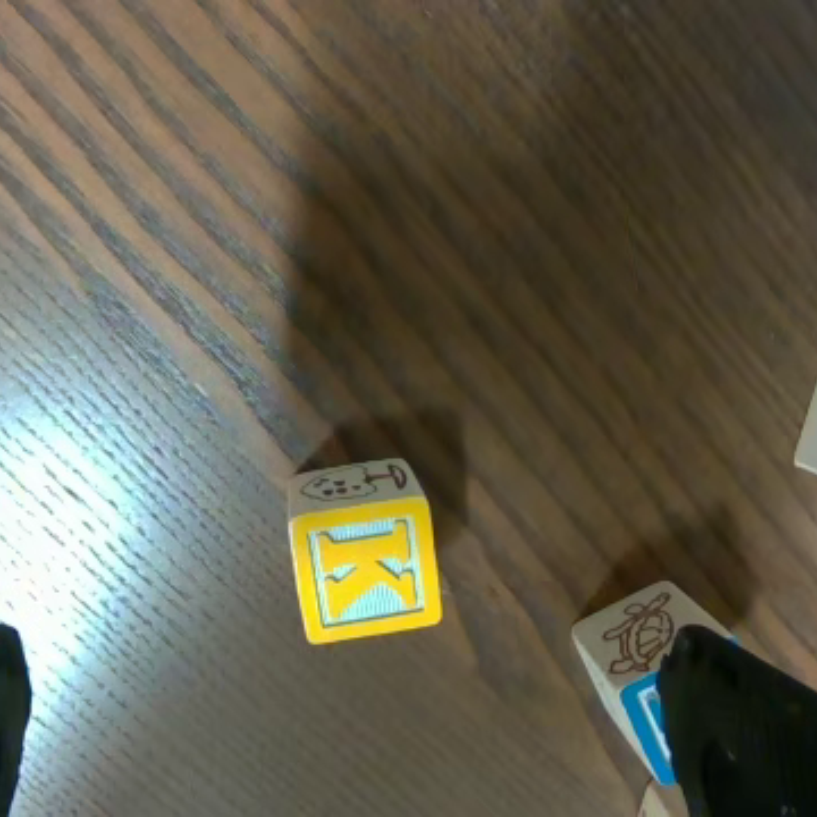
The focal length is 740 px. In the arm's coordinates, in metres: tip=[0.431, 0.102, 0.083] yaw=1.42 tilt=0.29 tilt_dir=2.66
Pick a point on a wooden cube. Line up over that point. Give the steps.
Wooden cube: at (361, 529)
Going straight down, the gripper lands at: (306, 520)
Gap right in the image ~ 0.011 m
Gap up in the image ~ -0.001 m
Image right, in the arm's axes = (cos(yaw), sin(yaw)) = (cos(1.42), sin(1.42)) = (0.150, 0.989)
Image up, in the arm's axes = (-sin(yaw), cos(yaw)) = (-0.989, 0.150)
Move = gap right * image right + gap up * image up = 0.011 * (0.150, 0.989) + (-0.001) * (-0.989, 0.150) = (0.003, 0.011) m
New position = tip + move = (0.431, 0.102) + (0.003, 0.011) = (0.434, 0.113) m
Length of the move = sqrt(0.003**2 + 0.011**2) = 0.011 m
Lined up before moving (within 0.02 m)? 0.011 < 0.02, so yes
